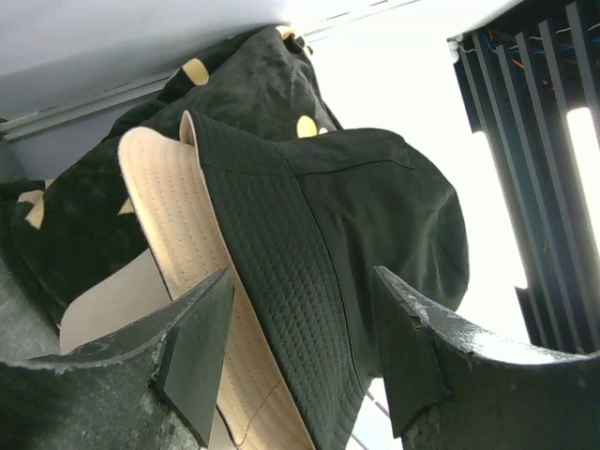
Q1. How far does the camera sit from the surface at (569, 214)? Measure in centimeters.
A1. 206 cm

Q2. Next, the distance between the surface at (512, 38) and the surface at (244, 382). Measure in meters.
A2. 2.31 m

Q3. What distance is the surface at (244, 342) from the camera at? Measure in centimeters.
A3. 17 cm

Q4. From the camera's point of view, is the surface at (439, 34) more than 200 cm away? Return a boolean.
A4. false

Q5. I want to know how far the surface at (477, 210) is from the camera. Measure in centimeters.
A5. 92 cm

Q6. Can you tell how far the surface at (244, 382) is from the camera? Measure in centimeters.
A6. 16 cm

